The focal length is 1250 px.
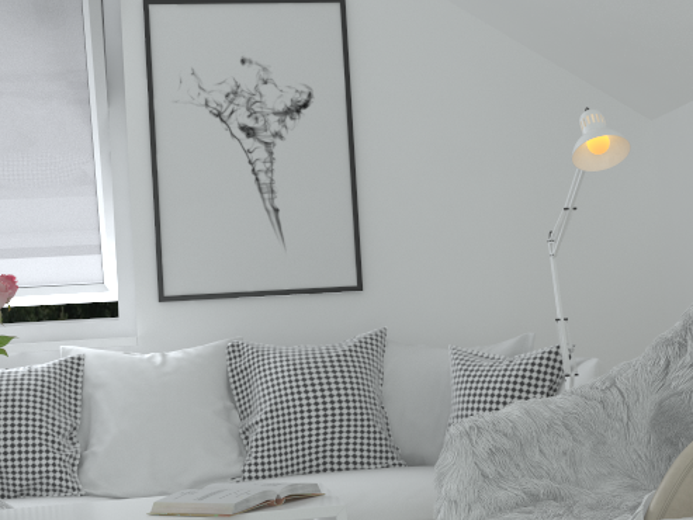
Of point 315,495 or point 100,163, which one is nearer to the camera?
point 315,495

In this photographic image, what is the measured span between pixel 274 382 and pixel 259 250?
0.68 meters

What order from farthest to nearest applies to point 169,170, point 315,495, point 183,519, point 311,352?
point 169,170, point 311,352, point 315,495, point 183,519

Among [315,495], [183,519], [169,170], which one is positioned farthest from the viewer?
[169,170]

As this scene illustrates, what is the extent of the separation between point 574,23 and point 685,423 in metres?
1.84

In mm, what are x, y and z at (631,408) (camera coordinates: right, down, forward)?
(663, 345, 2867)

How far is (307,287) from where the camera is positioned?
4.45 meters

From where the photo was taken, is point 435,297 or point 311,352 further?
point 435,297

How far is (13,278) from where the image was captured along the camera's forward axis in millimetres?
2891

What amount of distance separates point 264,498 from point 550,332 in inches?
83.8

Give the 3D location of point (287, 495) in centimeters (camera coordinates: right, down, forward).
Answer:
(-13, 52, 274)

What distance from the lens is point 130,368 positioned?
12.9ft

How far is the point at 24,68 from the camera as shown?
4.47 metres

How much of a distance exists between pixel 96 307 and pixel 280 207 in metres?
4.47

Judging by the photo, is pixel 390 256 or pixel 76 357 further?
pixel 390 256

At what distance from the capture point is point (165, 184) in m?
4.41

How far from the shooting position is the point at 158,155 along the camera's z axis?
14.5ft

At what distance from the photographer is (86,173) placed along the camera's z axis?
15.3 ft

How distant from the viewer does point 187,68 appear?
445 cm

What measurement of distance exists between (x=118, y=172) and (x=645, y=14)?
193 cm

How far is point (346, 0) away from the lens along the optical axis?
14.9 ft

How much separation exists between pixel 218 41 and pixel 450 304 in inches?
49.5

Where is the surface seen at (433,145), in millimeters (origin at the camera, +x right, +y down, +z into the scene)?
(320, -420, 4564)
